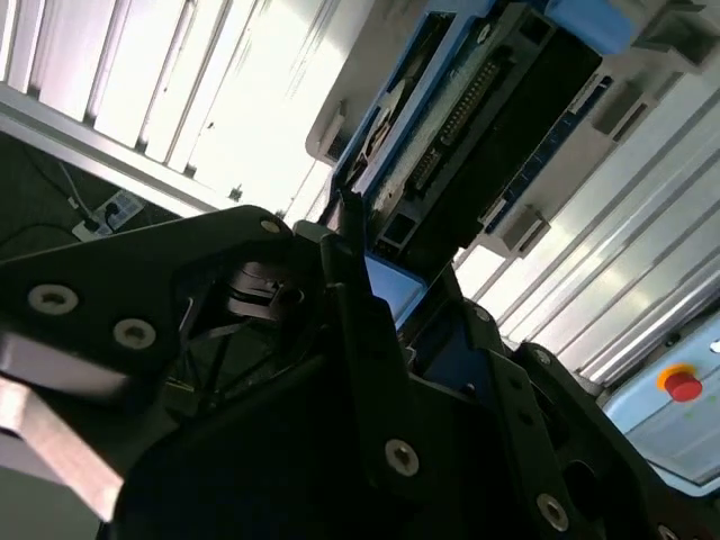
From where the picture was taken, the point at (224,415) is about 66 millimeters away.
From the viewpoint of this photo, the point at (420,450) is 66 millimeters away.
The distance between the camera and the point at (75,62) comes out to 313 millimeters.
The point at (524,140) has a depth from the camera of 106 millimeters.
Looking through the camera, the point at (223,231) is about 97 millimeters away.
Measured point to point, the point at (420,450) and the point at (547,345) are 441 millimeters apart.
